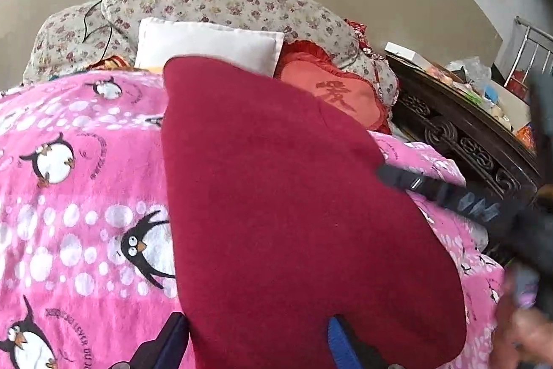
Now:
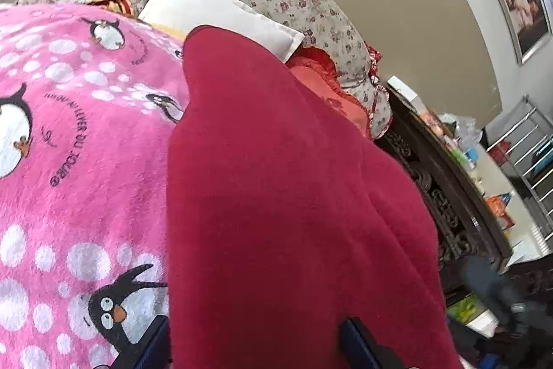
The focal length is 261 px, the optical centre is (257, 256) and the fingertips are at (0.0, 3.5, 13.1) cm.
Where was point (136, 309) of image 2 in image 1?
[153, 242]
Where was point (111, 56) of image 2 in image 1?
[115, 102]
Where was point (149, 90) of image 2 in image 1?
[148, 116]
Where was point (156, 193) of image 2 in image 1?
[157, 170]
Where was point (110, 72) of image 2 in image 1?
[116, 113]
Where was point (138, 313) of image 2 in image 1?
[155, 244]
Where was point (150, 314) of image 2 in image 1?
[163, 244]
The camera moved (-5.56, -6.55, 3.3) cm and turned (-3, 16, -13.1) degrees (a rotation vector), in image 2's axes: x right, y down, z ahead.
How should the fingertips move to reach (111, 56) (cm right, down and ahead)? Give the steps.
Match in image 1: (115, 102)
Lens distortion: too large to triangulate
Estimated depth ~ 13.5 cm
Right of the camera ~ -11.4 cm
Down from the camera ~ -15.6 cm
Offset = (right, down, depth) - fingertips = (-11.4, -15.6, 13.5) - (0.0, 3.5, 13.1) = (-11.4, -19.1, 0.4) cm
If I closed now, would that point be between the fingertips? no
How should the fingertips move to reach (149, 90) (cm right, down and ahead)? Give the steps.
Match in image 1: (148, 116)
Lens distortion: noticeable, but triangulation still works here
With the camera's turn undone = (148, 116) rotated by (3, -16, 13.1) degrees = (90, 38)
Disparity in x = 90 - 149 = -59 px
Pixels from centre = 90 - 257 = -167 px
Depth = (focal length * move right - pixels from centre * move ahead) / disparity = (261 * (-5.56) - (-167) * 3.3) / (-59) = (-1451.16 - (-551.1)) / (-59) = -900.06 / (-59) = 15.3 cm
Right of the camera ~ -8.0 cm
Down from the camera ~ -12.3 cm
Offset = (right, down, depth) - fingertips = (-8.0, -12.3, 15.3) - (0.0, 3.5, 13.1) = (-8.0, -15.8, 2.2) cm
If I closed now, would that point be between the fingertips? no
